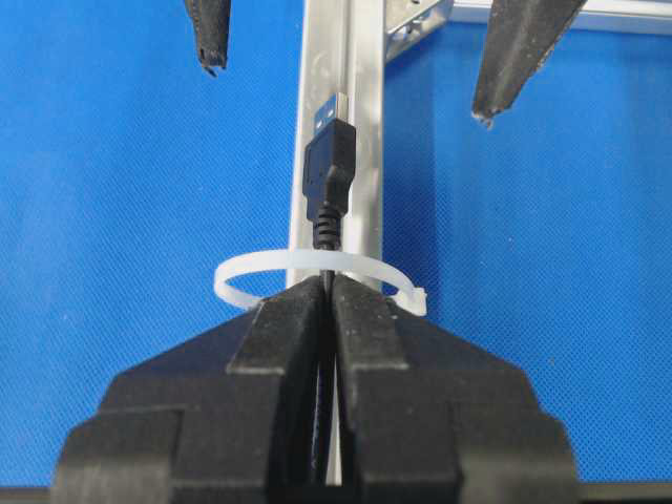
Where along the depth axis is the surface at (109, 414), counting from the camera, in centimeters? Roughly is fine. Its depth is about 8 cm.
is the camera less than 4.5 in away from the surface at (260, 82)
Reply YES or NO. NO
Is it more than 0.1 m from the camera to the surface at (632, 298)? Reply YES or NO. YES
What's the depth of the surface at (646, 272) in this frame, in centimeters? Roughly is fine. I'd estimate 24 cm.
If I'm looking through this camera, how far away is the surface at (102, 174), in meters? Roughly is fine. About 0.25 m from the camera.
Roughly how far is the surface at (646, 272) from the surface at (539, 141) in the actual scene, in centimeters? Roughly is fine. About 6 cm apart.
